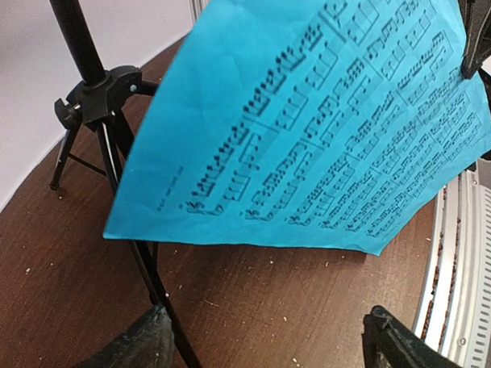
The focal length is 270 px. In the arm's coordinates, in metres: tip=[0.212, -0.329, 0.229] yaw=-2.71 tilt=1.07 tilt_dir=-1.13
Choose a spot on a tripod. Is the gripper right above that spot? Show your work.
Tripod: at (97, 94)
Spot straight below the gripper: (271, 347)
Gap right in the image ≈ -0.125 m
Gap up in the image ≈ 0.138 m
Image right, in the arm's axes = (cos(yaw), sin(yaw)) = (cos(-2.71), sin(-2.71)) = (-0.908, -0.418)
Image up, in the arm's axes = (-sin(yaw), cos(yaw)) = (0.418, -0.908)
Move = gap right × image right + gap up × image up = -0.125 × (-0.908, -0.418) + 0.138 × (0.418, -0.908) = (0.171, -0.073) m
Goal = tip + move = (0.212, -0.329) + (0.171, -0.073) = (0.383, -0.402) m
Length of the move = √(0.171² + (-0.073)²) = 0.186 m
Lined up (within 0.02 m)? 0.186 ≥ 0.02, so no
